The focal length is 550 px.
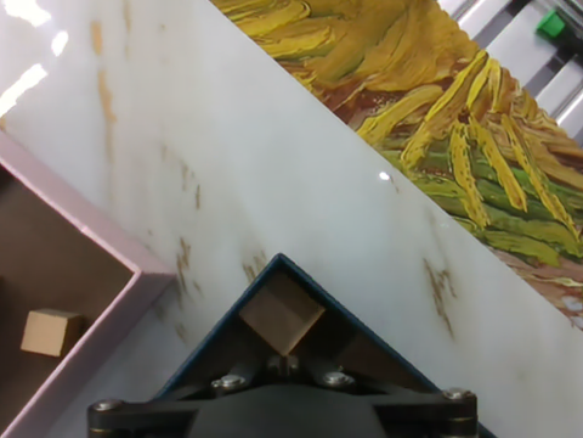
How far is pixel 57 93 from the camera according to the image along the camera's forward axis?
1.004 ft

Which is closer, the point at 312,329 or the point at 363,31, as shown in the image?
the point at 312,329

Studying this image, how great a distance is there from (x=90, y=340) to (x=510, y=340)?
0.694ft

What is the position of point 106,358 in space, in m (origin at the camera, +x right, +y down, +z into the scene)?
(-0.096, 0.072, 0.286)

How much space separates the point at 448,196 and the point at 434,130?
38 millimetres

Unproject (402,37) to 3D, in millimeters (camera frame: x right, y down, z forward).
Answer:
(63, -103, 311)

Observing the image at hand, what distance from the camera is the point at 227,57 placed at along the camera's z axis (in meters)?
0.31

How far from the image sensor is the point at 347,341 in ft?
0.94

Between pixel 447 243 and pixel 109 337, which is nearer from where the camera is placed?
pixel 109 337

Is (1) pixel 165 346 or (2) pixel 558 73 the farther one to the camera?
(2) pixel 558 73

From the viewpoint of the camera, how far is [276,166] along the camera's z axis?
0.997 ft

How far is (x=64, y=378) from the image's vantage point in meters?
0.24

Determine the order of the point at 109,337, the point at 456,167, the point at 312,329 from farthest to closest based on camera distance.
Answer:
the point at 456,167, the point at 312,329, the point at 109,337

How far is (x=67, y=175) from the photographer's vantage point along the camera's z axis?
0.30 m

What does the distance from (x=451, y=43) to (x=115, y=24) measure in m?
0.19

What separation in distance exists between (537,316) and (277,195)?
0.15m

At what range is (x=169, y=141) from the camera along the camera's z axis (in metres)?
0.30

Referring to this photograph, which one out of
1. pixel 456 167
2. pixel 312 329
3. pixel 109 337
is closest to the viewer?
pixel 109 337

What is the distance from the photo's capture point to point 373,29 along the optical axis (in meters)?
0.31

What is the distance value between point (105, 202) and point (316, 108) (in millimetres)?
127

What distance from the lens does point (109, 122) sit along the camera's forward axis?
0.30 m

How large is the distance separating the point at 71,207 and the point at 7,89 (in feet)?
0.36

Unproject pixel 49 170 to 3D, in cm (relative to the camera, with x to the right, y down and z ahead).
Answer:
(-12.9, -2.5, 29.3)
